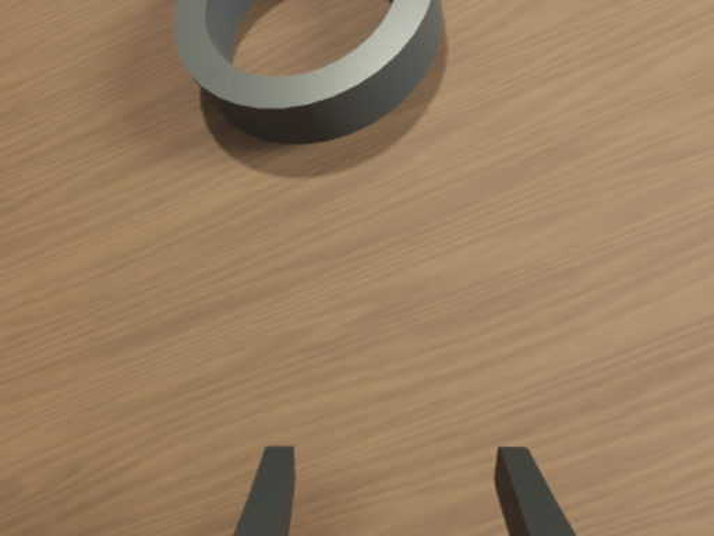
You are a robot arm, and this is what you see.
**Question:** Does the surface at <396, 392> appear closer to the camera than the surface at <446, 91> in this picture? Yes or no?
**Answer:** Yes.

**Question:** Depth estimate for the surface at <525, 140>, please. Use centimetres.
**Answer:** 20.4 cm.

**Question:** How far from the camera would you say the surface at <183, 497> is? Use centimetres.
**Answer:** 19.0 cm.

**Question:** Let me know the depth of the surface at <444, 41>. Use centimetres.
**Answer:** 22.5 cm.

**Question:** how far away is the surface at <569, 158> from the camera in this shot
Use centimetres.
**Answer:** 19.8 cm.

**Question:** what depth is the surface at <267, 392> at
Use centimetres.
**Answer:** 19.5 cm.

